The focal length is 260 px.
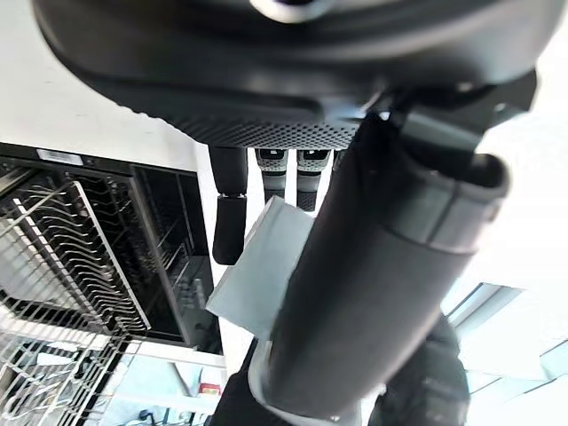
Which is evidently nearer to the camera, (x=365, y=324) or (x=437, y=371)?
(x=365, y=324)

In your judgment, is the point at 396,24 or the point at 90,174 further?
the point at 90,174

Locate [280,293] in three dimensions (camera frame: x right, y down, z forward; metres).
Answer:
(-0.006, 0.029, 0.115)

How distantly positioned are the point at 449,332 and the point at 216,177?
0.424 feet

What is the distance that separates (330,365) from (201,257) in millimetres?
442

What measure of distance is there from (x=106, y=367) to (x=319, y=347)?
0.806 m

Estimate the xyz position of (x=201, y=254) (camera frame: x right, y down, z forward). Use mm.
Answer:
(-164, 48, 462)

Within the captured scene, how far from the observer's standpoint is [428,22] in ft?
0.116

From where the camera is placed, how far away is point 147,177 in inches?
14.71

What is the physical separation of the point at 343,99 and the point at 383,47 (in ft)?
0.039

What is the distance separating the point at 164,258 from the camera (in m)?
0.491

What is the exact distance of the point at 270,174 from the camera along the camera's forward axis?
16.4 cm

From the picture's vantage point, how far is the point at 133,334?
71.2 centimetres

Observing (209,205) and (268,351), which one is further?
(209,205)

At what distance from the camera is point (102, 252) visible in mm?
511

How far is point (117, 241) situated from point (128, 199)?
0.124 metres

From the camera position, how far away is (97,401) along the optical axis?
597mm

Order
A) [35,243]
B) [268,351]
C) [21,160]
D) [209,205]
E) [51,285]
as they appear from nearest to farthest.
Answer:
[268,351] < [209,205] < [21,160] < [35,243] < [51,285]

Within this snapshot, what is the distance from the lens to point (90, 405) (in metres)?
0.584

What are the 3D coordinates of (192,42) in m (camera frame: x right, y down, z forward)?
(-0.016, -0.028, 0.040)

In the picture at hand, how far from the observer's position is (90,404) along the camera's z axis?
0.586 m

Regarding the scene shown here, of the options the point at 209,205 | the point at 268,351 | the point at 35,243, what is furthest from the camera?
the point at 35,243

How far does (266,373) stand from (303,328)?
0.037 m
